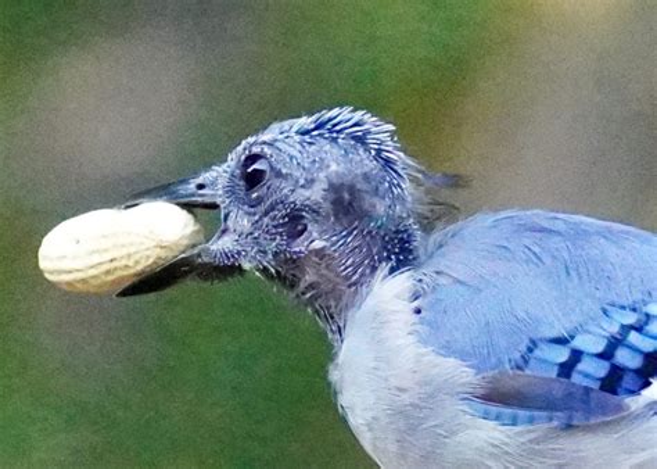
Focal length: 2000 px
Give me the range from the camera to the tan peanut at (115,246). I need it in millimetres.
395
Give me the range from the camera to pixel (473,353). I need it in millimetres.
356
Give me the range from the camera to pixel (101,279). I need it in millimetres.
401
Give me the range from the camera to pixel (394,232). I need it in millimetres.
378
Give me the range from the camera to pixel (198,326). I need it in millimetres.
516
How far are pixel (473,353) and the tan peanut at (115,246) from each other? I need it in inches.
3.2
